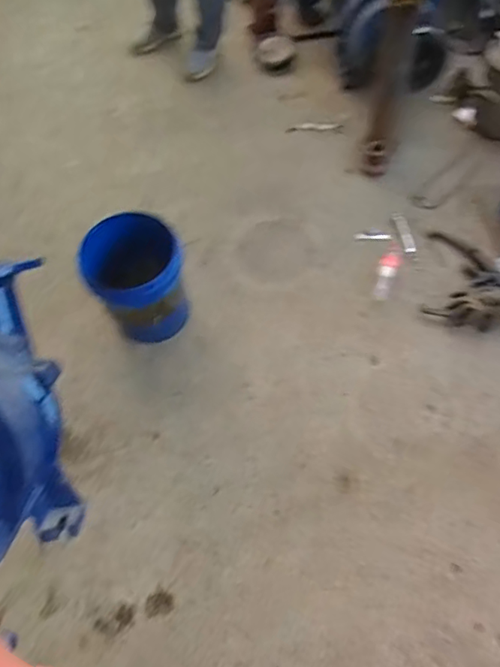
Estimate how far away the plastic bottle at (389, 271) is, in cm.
174.5
